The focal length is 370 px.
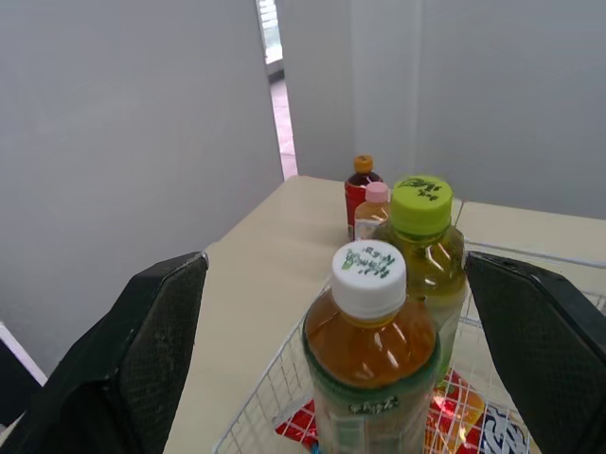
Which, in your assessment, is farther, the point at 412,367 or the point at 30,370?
the point at 30,370

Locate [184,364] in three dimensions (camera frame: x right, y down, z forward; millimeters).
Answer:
(-27, 30, 82)

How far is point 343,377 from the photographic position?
15.6 cm

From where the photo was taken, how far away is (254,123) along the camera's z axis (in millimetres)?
906

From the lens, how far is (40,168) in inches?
21.01

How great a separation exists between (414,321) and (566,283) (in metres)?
0.095

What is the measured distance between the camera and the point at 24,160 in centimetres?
51.4

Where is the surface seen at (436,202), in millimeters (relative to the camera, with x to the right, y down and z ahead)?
(65, -13, 184)

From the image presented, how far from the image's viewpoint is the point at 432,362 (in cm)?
16.0

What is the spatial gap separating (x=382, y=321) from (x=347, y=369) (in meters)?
0.025

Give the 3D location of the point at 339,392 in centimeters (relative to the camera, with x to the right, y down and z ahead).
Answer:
(1.5, 6.9, 15.9)

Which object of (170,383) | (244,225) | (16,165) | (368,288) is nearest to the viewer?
(170,383)

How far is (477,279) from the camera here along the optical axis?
97 millimetres

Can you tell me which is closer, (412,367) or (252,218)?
(412,367)

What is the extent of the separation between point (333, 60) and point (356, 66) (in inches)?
2.29

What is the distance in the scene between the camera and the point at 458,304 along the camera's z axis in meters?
0.215

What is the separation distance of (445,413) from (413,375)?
16.9 cm

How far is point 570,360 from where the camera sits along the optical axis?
0.063 m

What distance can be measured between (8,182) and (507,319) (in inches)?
24.48

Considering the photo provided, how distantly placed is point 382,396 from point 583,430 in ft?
0.336

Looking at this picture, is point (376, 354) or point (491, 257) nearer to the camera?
point (491, 257)

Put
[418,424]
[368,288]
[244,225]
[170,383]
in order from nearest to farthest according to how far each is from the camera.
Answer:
[170,383] < [368,288] < [418,424] < [244,225]

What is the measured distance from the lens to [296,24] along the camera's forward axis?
88.0cm
